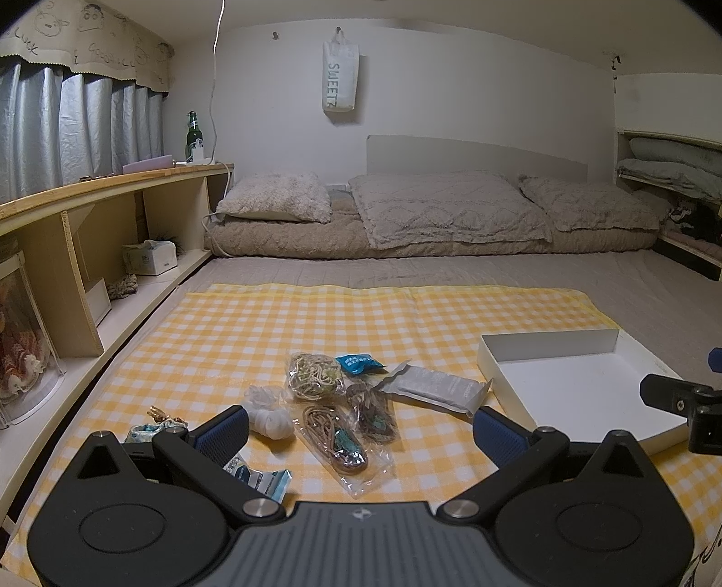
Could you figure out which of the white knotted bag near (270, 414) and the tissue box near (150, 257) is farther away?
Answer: Looks like the tissue box.
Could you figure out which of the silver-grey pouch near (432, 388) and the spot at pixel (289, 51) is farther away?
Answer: Looks like the spot at pixel (289, 51).
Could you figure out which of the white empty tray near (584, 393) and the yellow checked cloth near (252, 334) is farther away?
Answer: Looks like the yellow checked cloth.
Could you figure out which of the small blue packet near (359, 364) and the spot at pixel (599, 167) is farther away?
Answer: Looks like the spot at pixel (599, 167).
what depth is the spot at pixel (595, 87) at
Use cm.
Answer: 123.8 cm or so.
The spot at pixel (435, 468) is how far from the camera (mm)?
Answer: Estimated at 317 mm.
